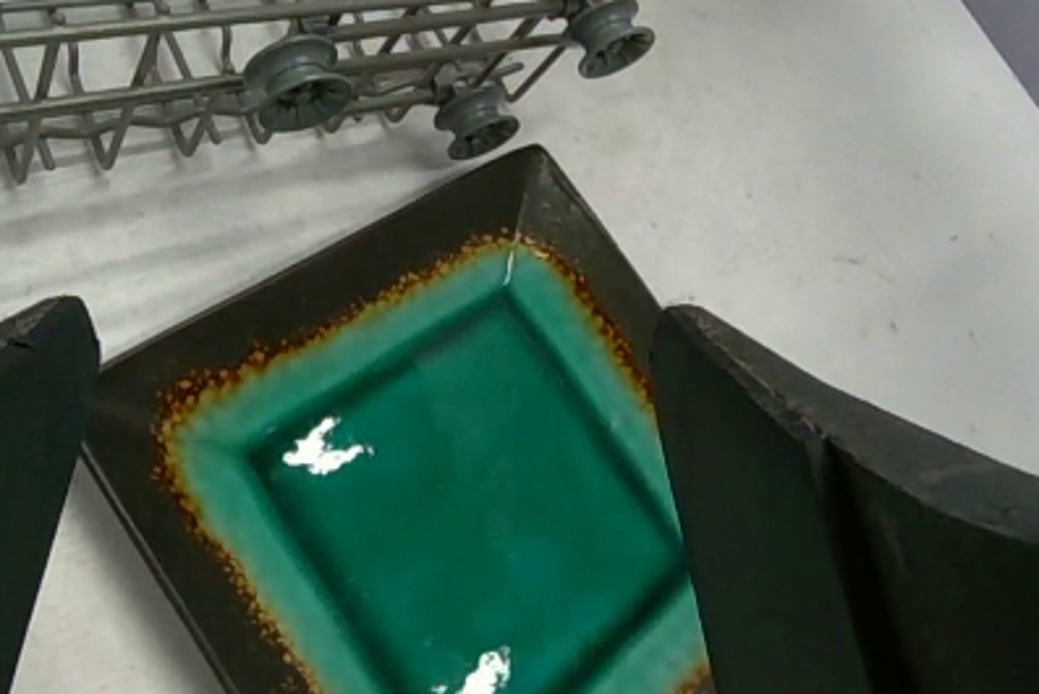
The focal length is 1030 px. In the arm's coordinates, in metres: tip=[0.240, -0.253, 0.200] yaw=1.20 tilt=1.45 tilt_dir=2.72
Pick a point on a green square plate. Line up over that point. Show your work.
Green square plate: at (386, 477)
Spot straight below the gripper: (116, 582)
Offset right in the picture ≈ 0.079 m
Offset up in the picture ≈ 0.038 m
Picture right, in the arm's axes = (cos(yaw), sin(yaw)) = (cos(1.20), sin(1.20)) = (0.362, 0.932)
Picture up, in the arm's axes = (-sin(yaw), cos(yaw)) = (-0.932, 0.362)
Move = offset right × picture right + offset up × picture up = 0.079 × (0.362, 0.932) + 0.038 × (-0.932, 0.362) = (-0.007, 0.087) m
New position = tip + move = (0.240, -0.253) + (-0.007, 0.087) = (0.233, -0.166) m
Length of the move = √((-0.007)² + 0.087²) = 0.087 m
Already lined up (within 0.02 m)? 0.087 ≥ 0.02, so no
